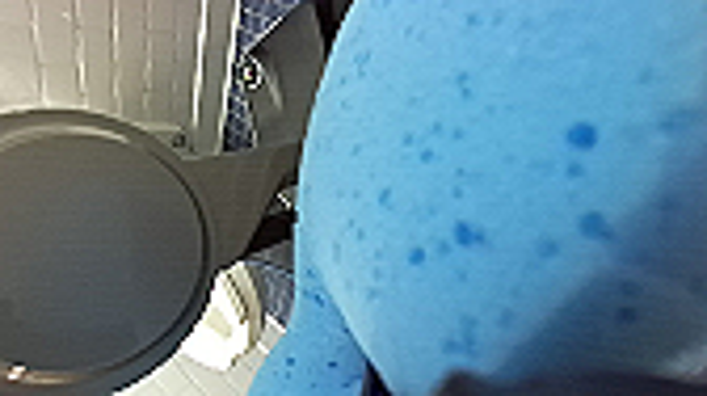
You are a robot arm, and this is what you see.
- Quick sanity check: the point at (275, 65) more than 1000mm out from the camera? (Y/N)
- N
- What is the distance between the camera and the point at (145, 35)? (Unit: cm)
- It's about 90.1cm away.
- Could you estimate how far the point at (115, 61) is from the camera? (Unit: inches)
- 34.8in from the camera.
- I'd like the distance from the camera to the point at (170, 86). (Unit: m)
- The point at (170, 86) sits about 1.002m away.
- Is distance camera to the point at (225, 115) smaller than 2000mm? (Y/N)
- Y
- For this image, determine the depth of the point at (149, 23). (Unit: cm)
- The camera is 89.6cm from the point at (149, 23).
